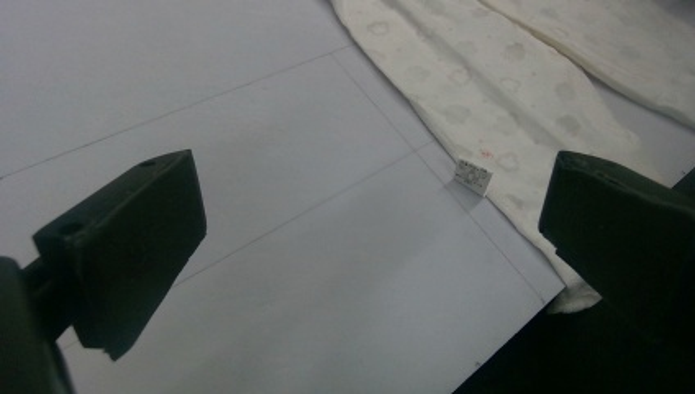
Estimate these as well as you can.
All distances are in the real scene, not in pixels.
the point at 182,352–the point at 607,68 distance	0.33 m
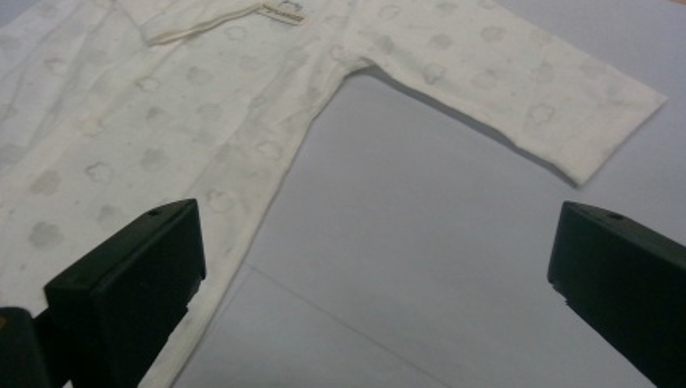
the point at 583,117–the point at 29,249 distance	0.33 m
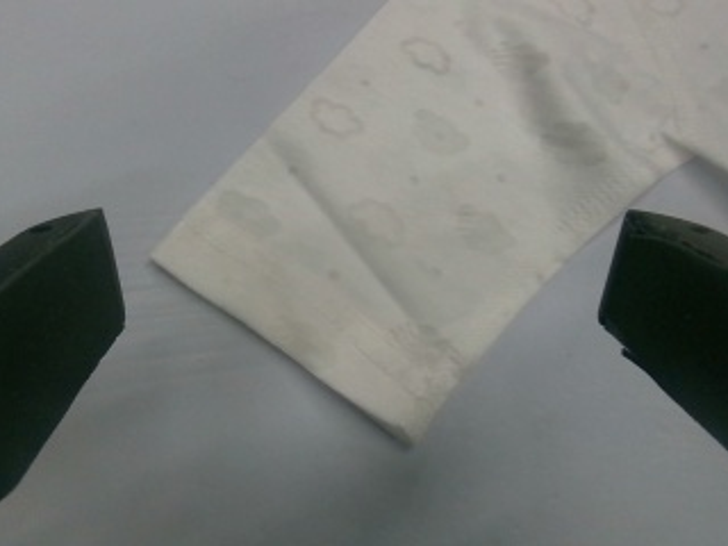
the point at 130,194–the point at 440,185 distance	0.09 m
